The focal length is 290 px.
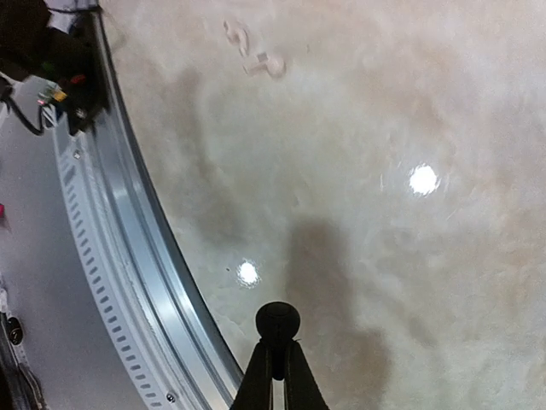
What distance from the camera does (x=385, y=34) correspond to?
0.177m

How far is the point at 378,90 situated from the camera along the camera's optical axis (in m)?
0.178

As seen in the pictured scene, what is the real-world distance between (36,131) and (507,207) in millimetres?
551

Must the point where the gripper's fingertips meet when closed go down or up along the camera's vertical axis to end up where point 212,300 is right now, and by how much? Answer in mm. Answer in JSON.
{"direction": "down", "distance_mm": 22}

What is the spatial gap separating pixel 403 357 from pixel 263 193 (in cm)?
15.1

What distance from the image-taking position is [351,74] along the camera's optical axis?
18.5 centimetres

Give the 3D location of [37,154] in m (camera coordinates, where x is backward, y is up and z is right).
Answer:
(-0.323, 0.072, -0.344)

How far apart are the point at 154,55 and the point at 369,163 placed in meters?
0.227

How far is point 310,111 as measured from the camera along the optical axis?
0.636 ft

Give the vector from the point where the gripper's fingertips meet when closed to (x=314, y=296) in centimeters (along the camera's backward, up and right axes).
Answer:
(-9.5, -1.0, 2.6)

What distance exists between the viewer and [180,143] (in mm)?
229

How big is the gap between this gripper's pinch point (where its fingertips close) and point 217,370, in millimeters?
153

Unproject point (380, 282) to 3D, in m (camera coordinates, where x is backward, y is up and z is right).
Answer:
(-0.174, -0.050, 0.068)

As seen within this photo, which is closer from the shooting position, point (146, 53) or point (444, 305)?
point (444, 305)

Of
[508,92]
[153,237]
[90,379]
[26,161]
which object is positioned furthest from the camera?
[26,161]

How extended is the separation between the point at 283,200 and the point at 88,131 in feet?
0.803

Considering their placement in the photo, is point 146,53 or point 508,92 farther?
point 146,53

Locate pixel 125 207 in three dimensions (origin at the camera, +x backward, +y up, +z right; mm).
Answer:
(-249, -3, -139)

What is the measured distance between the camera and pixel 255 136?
0.207m

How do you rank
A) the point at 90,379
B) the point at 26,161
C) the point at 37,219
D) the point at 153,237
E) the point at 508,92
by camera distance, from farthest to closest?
1. the point at 26,161
2. the point at 37,219
3. the point at 90,379
4. the point at 153,237
5. the point at 508,92

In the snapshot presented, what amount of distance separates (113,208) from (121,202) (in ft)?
0.048

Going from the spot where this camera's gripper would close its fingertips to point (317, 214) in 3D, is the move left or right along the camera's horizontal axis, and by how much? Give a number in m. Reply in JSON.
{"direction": "right", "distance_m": 0.027}

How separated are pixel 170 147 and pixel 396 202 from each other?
0.596 feet

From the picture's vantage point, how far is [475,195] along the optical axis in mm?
155

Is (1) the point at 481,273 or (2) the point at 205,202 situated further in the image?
(2) the point at 205,202

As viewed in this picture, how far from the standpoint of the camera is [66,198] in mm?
285

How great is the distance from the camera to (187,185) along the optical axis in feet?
0.738
